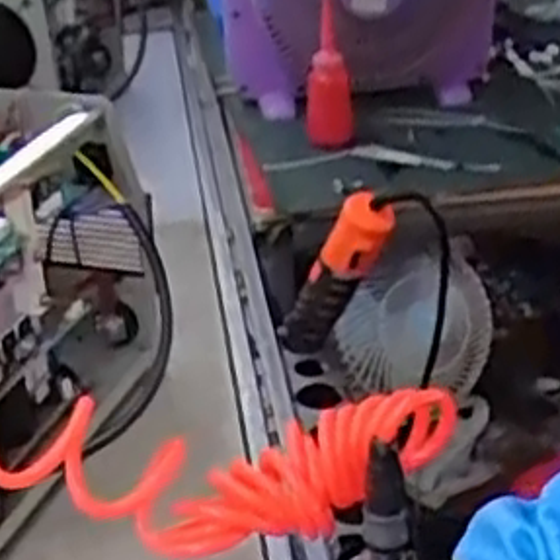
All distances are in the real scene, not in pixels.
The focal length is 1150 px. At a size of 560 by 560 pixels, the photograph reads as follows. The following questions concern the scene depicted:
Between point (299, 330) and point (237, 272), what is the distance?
12.3 cm

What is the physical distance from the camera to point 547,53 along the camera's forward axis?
4.794 ft

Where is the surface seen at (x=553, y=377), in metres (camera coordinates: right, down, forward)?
(0.340, 0.123, 1.474)

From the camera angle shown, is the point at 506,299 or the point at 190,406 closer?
the point at 190,406

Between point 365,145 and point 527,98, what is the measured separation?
0.236m

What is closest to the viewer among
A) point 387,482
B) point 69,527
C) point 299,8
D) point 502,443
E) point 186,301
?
point 387,482

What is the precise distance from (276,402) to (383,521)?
0.967 feet

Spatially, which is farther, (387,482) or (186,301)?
(186,301)

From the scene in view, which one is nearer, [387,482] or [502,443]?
[387,482]

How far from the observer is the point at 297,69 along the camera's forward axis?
1304 mm

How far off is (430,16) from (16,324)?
2.175 ft

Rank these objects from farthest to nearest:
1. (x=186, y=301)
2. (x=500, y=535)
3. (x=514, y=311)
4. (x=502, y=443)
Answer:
(x=514, y=311) > (x=502, y=443) > (x=186, y=301) > (x=500, y=535)

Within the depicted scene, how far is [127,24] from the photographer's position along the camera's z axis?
1598 mm

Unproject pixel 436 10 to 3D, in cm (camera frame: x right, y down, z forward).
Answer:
(16.5, -28.7, 127.1)

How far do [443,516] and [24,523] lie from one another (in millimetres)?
731

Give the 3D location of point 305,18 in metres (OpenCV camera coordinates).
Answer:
(0.026, -0.282, 1.271)

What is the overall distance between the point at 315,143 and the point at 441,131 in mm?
149

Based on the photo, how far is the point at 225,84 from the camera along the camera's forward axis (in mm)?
1387

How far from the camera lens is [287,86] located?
1.309 m

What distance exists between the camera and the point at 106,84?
1.528m

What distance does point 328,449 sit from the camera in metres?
0.657

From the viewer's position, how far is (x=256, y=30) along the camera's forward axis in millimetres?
1301

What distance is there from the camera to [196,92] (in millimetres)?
1458
